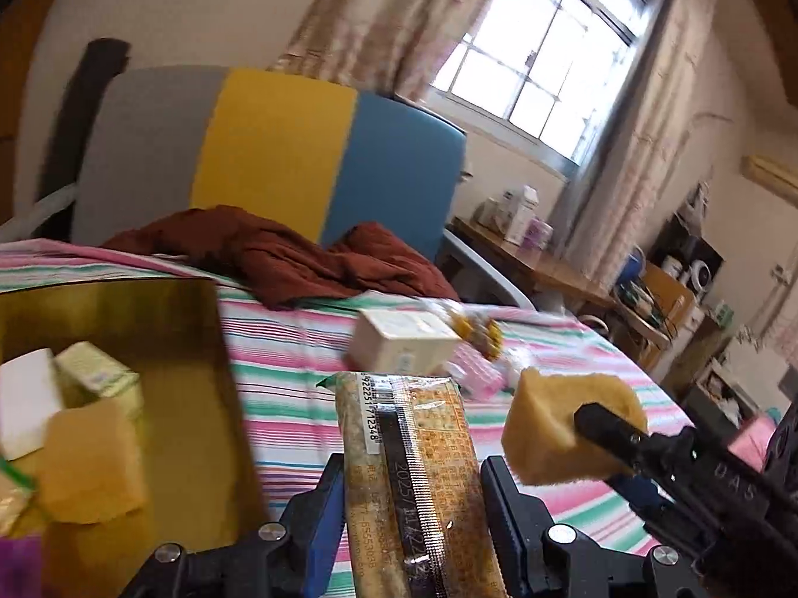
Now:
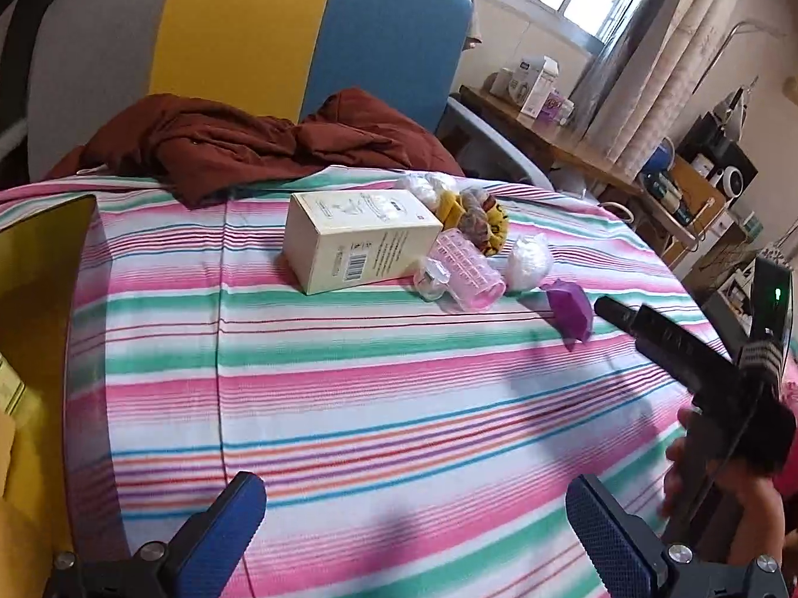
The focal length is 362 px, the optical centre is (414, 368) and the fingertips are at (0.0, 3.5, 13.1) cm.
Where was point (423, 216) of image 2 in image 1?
[446, 332]
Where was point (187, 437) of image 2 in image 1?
[298, 458]
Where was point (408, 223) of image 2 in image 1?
[438, 336]
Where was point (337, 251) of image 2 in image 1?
[394, 352]
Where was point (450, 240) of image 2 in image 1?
[463, 350]
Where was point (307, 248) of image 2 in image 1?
[371, 349]
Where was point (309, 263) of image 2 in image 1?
[373, 360]
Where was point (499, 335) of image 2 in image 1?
[502, 417]
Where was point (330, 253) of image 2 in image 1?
[390, 353]
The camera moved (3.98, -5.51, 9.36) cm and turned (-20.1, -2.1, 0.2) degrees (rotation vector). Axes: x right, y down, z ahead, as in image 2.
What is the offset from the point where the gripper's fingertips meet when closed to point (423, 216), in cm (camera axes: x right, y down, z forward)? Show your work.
In image 1: (446, 332)
Lens distortion: small
Without the rotation = (446, 332) rotated by (20.1, 2.1, -0.2) degrees = (463, 193)
Disparity in x = 463 − 423 = 40 px
Pixels from centre = 463 − 414 = 49 px
Depth = (focal length × move right − pixels from centre × move ahead) / disparity = (362 × 3.98 − 49 × 9.36) / 40 = (1440.76 − 458.64) / 40 = 982.12 / 40 = 24.6 cm
Right of the camera ≈ 0.6 cm
Down from the camera ≈ -10.9 cm
From the fingertips = (right, down, depth) − fingertips = (0.6, -10.9, 24.6) − (0.0, 3.5, 13.1) = (0.6, -14.4, 11.5) cm
Would the fingertips close on that exact spot? no
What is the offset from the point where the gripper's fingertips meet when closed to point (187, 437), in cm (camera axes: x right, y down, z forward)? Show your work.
In image 1: (298, 458)
Lens distortion: too large to triangulate
Depth by eye ≈ 14.6 cm
Right of the camera ≈ -10.9 cm
Down from the camera ≈ 3.3 cm
From the fingertips = (right, down, depth) − fingertips = (-10.9, 3.3, 14.6) − (0.0, 3.5, 13.1) = (-10.9, -0.2, 1.5) cm
Would the fingertips close on that exact spot? no
